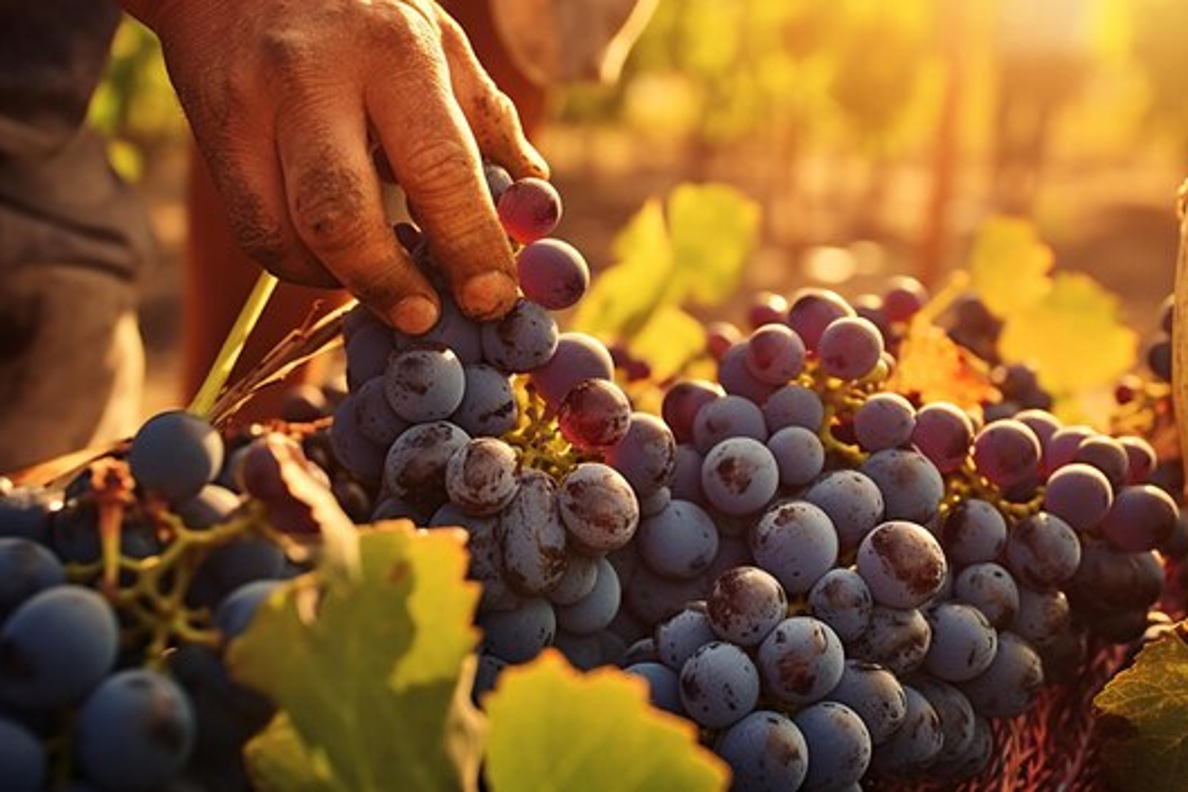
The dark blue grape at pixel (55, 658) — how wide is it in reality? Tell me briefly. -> Somewhere near 2 centimeters.
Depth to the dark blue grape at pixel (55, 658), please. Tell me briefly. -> Its depth is about 32 centimeters.
